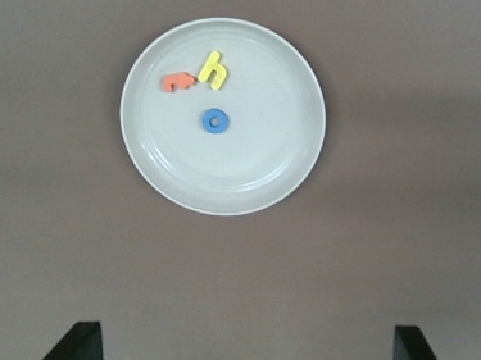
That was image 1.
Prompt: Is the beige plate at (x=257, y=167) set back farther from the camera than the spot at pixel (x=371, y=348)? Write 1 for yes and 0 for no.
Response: 0

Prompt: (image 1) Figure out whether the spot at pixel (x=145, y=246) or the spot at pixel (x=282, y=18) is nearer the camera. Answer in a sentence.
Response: The spot at pixel (x=282, y=18) is closer.

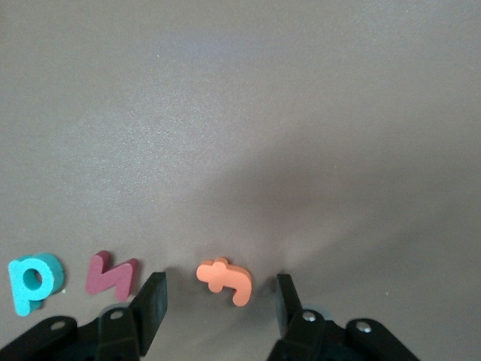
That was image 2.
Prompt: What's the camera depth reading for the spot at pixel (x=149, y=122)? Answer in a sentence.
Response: It's 15.8 centimetres away.

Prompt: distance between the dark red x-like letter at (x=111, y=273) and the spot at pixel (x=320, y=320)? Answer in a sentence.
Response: They're about 11.0 centimetres apart.

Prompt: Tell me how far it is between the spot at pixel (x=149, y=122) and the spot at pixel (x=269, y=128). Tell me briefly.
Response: Roughly 6.5 centimetres in a straight line.

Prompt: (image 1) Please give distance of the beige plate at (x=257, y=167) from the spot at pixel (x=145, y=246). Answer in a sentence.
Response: I get 15.9 centimetres.

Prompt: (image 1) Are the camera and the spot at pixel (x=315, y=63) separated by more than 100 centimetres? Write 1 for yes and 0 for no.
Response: 0

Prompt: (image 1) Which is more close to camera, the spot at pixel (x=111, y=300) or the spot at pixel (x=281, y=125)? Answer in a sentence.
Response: The closer one is the spot at pixel (x=281, y=125).

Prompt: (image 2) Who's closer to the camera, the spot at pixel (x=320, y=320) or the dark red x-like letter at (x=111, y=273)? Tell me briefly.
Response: Should be the spot at pixel (x=320, y=320).

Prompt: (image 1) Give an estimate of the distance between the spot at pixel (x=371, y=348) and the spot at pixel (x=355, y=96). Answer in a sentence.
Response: It's about 31.7 centimetres.

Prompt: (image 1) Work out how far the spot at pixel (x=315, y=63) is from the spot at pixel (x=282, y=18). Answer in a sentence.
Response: They're about 5.3 centimetres apart.

